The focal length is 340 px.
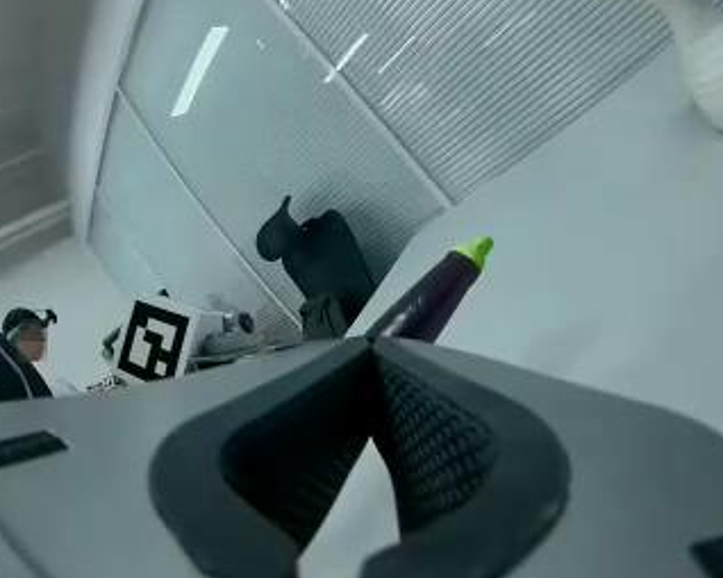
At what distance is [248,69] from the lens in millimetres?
1127

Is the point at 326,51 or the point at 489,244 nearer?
the point at 489,244

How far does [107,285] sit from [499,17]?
389.8cm

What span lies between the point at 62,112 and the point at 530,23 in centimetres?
328.0

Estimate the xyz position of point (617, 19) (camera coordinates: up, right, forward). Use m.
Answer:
(0.635, 0.669, 0.555)

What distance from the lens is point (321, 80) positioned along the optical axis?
1031 millimetres

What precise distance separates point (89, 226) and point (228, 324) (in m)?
3.535

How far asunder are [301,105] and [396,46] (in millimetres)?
438

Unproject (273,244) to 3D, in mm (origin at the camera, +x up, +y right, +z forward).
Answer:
(165, -348, 1351)

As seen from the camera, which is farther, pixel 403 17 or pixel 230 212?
pixel 230 212

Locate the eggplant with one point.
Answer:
[439, 292]

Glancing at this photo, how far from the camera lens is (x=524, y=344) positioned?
0.369 metres

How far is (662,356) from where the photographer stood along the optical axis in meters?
0.219

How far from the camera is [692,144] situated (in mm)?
303

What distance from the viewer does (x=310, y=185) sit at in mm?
1333

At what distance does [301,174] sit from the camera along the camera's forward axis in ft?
4.321

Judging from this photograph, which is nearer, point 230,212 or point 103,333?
point 230,212

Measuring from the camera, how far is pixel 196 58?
1.202 m
